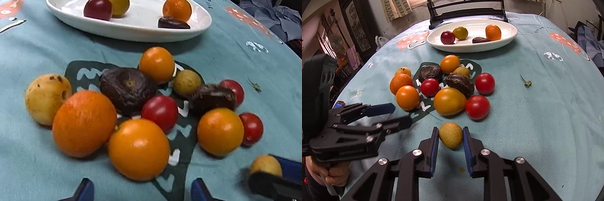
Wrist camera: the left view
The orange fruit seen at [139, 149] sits 113 mm from the camera.
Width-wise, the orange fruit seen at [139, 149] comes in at 38 mm.
